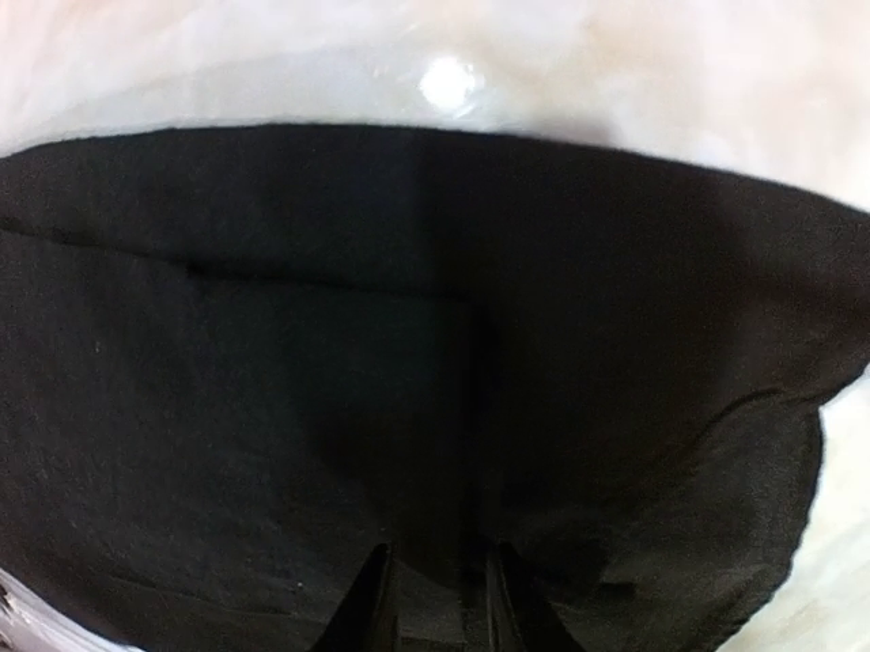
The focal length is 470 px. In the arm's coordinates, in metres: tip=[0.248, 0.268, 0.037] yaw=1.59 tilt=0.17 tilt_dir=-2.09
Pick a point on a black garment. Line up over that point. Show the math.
Black garment: at (294, 347)
Where the gripper would land: (449, 524)
Offset right in the picture ≈ -0.034 m
Offset up in the picture ≈ 0.044 m
Picture right, in the arm's axes = (cos(yaw), sin(yaw)) = (cos(1.59), sin(1.59)) = (-0.019, 1.000)
Picture up, in the arm's axes = (-sin(yaw), cos(yaw)) = (-1.000, -0.019)
Move = offset right × picture right + offset up × picture up = -0.034 × (-0.019, 1.000) + 0.044 × (-1.000, -0.019) = (-0.043, -0.035) m
New position = tip + move = (0.248, 0.268) + (-0.043, -0.035) = (0.205, 0.233) m
Distance to move = √((-0.043)² + (-0.035)²) = 0.055 m
Lined up before the move (within 0.02 m)? 0.055 ≥ 0.02, so no
